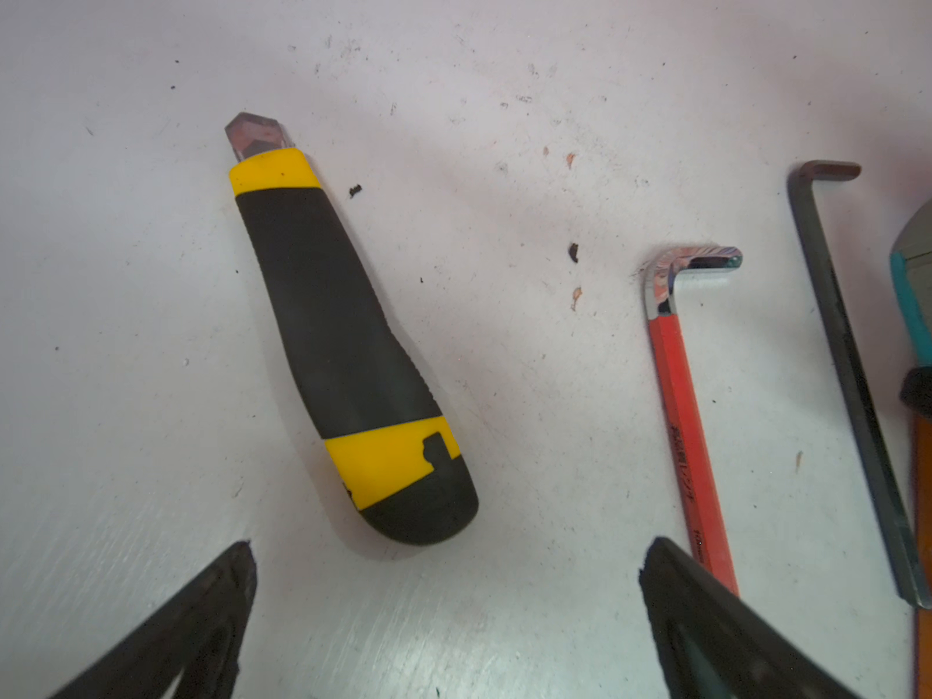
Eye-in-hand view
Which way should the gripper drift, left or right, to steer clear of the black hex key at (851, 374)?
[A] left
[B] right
[A] left

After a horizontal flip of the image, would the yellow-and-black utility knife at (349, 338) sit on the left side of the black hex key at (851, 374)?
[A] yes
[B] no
[B] no

